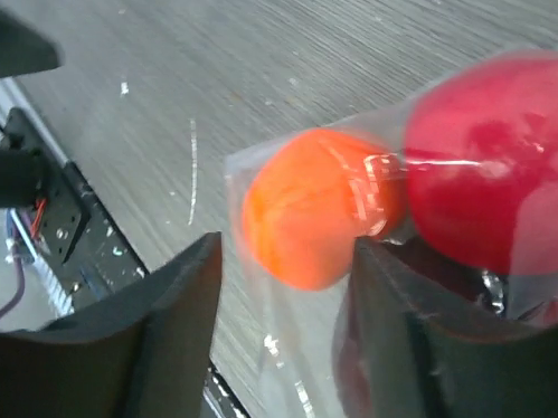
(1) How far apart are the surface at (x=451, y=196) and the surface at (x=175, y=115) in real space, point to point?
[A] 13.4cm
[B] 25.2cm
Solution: B
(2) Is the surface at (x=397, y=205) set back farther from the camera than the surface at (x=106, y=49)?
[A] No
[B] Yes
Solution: A
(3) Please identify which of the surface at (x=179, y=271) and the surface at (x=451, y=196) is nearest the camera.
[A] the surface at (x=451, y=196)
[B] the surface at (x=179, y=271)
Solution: B
